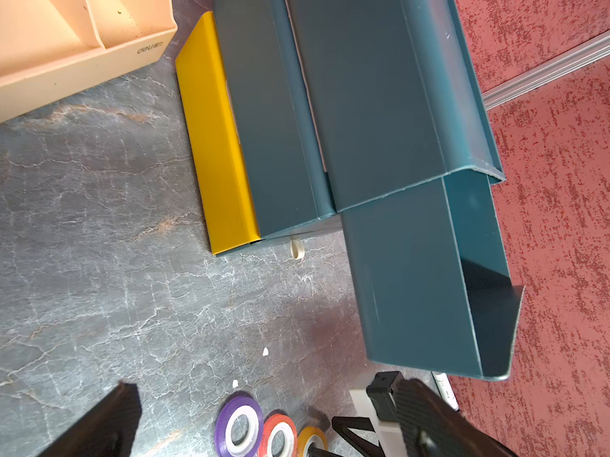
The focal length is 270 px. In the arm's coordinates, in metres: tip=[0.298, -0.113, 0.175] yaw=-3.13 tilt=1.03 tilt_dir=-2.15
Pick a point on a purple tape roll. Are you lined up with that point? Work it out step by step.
Purple tape roll: at (235, 454)
Where the gripper would land if it went straight down: (122, 363)
Offset right in the image ≈ 0.110 m
Offset up in the image ≈ -0.079 m
Image right, in the arm's axes = (cos(yaw), sin(yaw)) = (cos(-3.13), sin(-3.13)) = (-1.000, -0.012)
Image up, in the arm's axes = (-sin(yaw), cos(yaw)) = (0.012, -1.000)
Move = offset right * image right + offset up * image up = 0.110 * (-1.000, -0.012) + (-0.079) * (0.012, -1.000) = (-0.111, 0.078) m
Goal = tip + move = (0.298, -0.113) + (-0.111, 0.078) = (0.187, -0.035) m
Distance to move = sqrt((-0.111)^2 + 0.078^2) = 0.136 m
Lined up (within 0.02 m)? 0.136 >= 0.02, so no
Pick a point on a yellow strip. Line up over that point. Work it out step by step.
Yellow strip: at (222, 177)
Where the gripper would land if it went straight down: (122, 363)
Offset right in the image ≈ 0.046 m
Offset up in the image ≈ 0.148 m
Image right, in the arm's axes = (cos(yaw), sin(yaw)) = (cos(-3.13), sin(-3.13)) = (-1.000, -0.012)
Image up, in the arm's axes = (-sin(yaw), cos(yaw)) = (0.012, -1.000)
Move = offset right * image right + offset up * image up = 0.046 * (-1.000, -0.012) + 0.148 * (0.012, -1.000) = (-0.044, -0.149) m
Goal = tip + move = (0.298, -0.113) + (-0.044, -0.149) = (0.254, -0.262) m
Distance to move = sqrt((-0.044)^2 + (-0.149)^2) = 0.155 m
Lined up already (within 0.02 m)? 0.155 >= 0.02, so no
